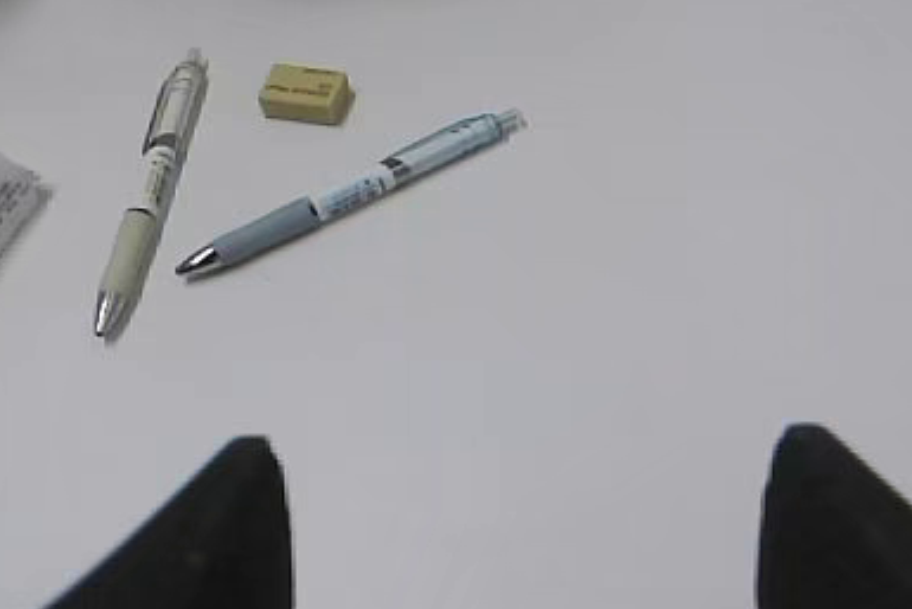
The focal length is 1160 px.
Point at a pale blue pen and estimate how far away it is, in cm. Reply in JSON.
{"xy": [474, 133], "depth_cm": 45.2}
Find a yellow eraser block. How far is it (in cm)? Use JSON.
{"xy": [294, 95], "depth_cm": 46.4}
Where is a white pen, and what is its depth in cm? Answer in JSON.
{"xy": [169, 133], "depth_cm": 45.8}
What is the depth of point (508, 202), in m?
0.438
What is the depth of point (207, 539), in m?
0.095
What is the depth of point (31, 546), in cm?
36.1
